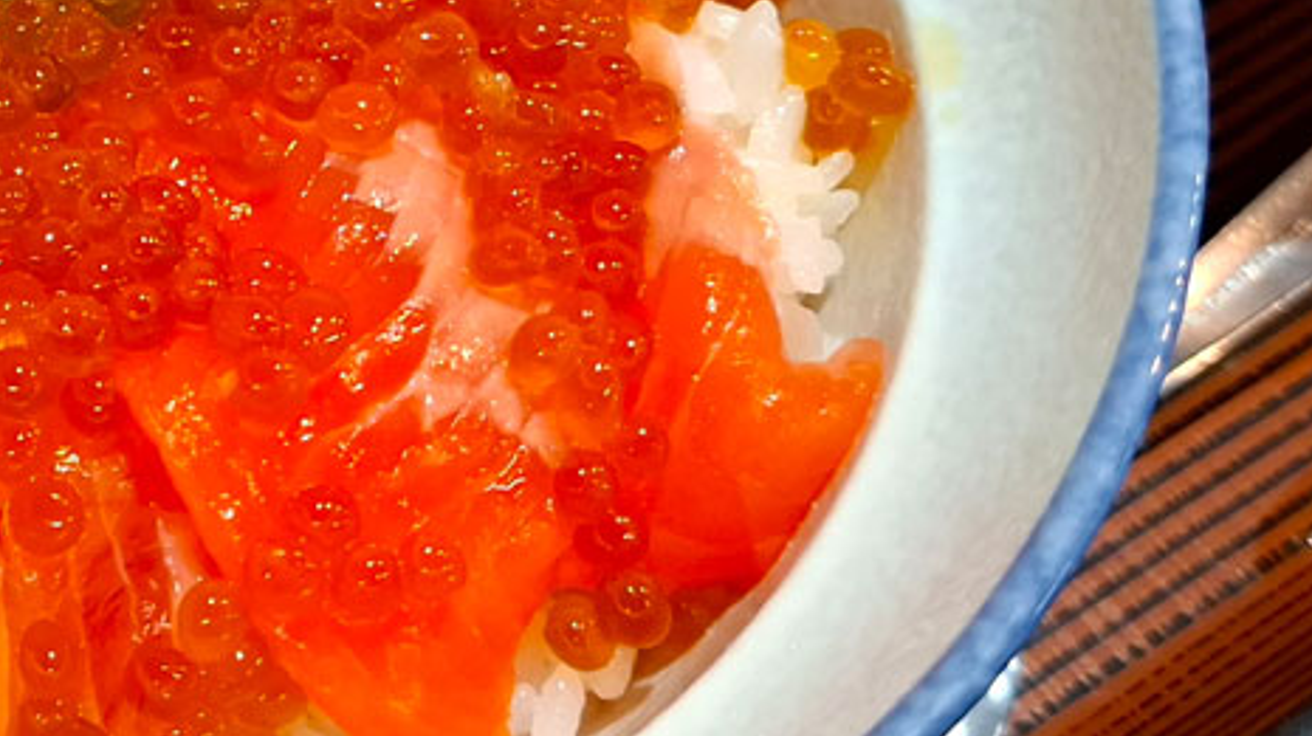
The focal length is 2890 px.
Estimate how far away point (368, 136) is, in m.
0.211
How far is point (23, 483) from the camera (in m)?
0.201
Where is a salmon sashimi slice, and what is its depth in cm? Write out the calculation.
Position in the image: (402, 528)
Edge pixels: (131, 356), (512, 664)
Span in pixels = √((512 - 131)² + (664 - 356)²) = 490 px
Real span ≈ 3.4 cm
Distance = focal length × real span / span in pixels = 2890 × 3.4 / 490 = 20.1 cm
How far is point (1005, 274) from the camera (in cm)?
19.6
